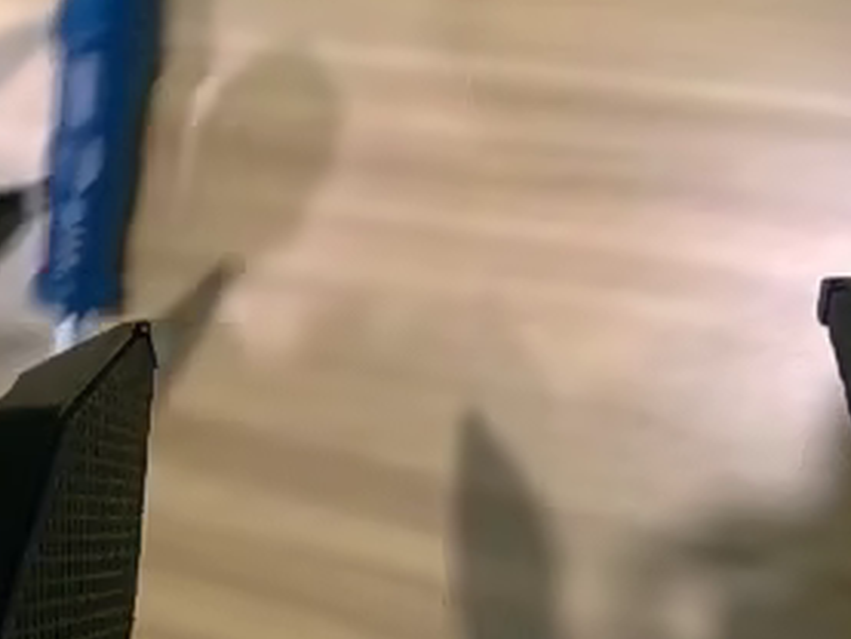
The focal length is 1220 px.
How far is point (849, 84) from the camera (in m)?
0.221
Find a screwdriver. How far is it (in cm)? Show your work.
Pixel: (99, 105)
Opposite edges: (52, 129), (147, 136)
Span in pixels = sqrt((147 - 52)**2 + (136 - 129)**2) = 95 px
Real span ~ 2.0 cm
Distance = focal length * real span / span in pixels = 1220 * 2.0 / 95 = 25.7 cm
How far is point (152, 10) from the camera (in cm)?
26.9
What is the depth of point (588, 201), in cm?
23.3
